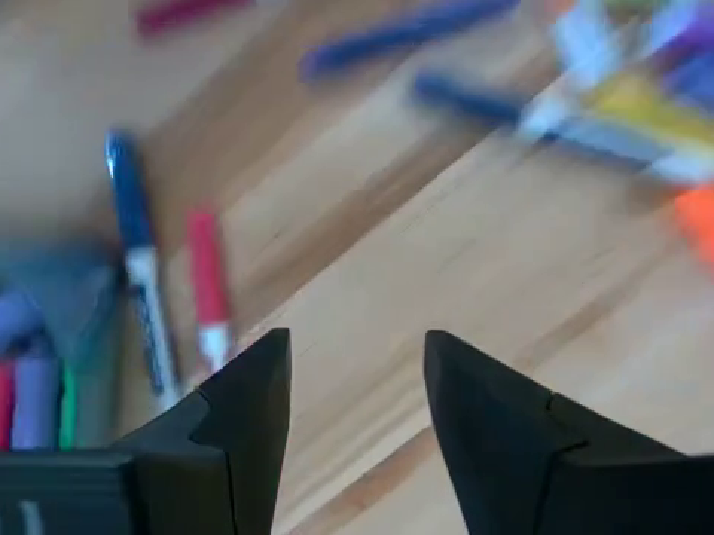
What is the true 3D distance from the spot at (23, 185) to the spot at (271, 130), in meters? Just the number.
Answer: 0.100
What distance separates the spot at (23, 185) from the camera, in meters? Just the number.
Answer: 0.179
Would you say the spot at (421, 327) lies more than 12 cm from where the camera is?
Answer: Yes.
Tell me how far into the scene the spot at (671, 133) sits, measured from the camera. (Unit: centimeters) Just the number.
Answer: 20.6
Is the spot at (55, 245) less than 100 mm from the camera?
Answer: No.
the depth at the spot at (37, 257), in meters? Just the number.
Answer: 0.183
